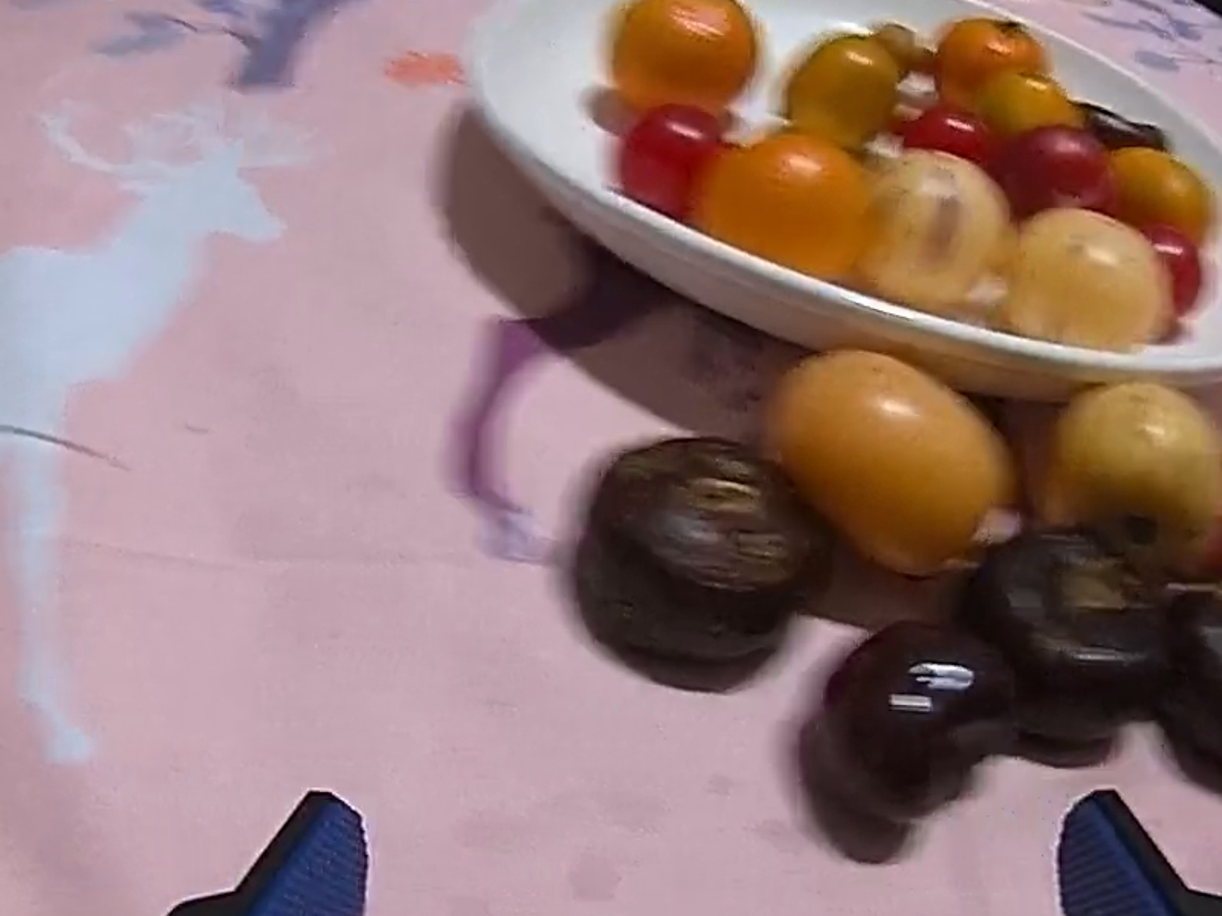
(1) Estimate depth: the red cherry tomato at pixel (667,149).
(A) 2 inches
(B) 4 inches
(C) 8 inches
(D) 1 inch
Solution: C
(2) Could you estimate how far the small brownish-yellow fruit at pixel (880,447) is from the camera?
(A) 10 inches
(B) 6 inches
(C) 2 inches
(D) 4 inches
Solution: B
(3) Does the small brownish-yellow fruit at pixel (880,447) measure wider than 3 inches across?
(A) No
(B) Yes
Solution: A
